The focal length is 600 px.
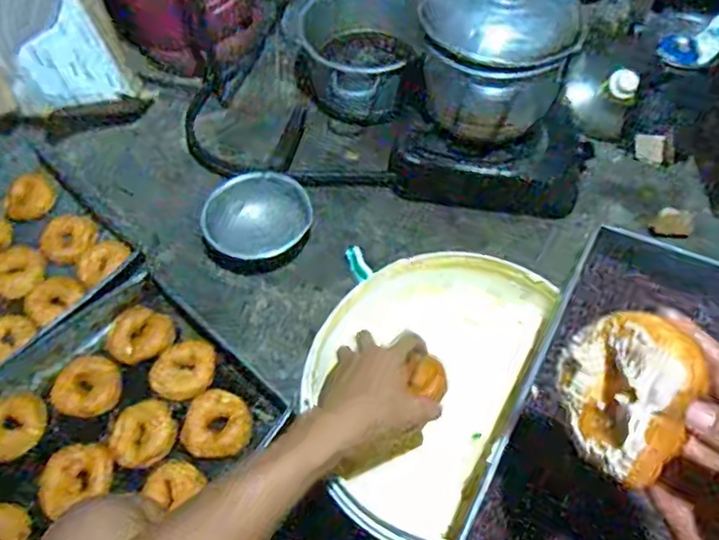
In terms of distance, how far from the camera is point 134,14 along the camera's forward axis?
1216 mm

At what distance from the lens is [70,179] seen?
115.5 centimetres

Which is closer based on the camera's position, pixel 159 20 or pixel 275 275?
pixel 275 275

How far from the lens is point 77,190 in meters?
1.140

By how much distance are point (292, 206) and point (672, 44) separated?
0.896 m

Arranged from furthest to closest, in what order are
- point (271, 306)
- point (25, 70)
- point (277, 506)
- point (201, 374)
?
point (25, 70) → point (271, 306) → point (201, 374) → point (277, 506)

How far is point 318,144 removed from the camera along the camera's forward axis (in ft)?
3.949

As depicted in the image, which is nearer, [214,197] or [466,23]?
[466,23]

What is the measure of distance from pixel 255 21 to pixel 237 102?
0.194 meters

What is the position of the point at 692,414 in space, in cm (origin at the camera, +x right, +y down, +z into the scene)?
(17.0, 7.4, 30.7)

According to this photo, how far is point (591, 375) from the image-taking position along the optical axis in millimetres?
359

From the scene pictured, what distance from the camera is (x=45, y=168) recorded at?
1138 millimetres

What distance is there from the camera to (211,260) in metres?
1.089

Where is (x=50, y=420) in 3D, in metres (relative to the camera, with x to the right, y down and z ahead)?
(-0.444, 0.216, 0.866)

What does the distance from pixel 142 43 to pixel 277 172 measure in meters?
0.416

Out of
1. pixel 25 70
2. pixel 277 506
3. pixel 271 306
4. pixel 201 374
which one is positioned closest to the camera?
pixel 277 506

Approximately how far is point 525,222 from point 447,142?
8.42 inches

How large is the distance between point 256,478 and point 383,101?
0.896 m

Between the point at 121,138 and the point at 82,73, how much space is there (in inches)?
5.71

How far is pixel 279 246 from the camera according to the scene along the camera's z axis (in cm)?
109.5

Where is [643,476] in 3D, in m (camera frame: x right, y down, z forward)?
(0.148, 0.108, 0.313)

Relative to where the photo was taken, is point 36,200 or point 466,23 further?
point 36,200

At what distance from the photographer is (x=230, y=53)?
4.359ft
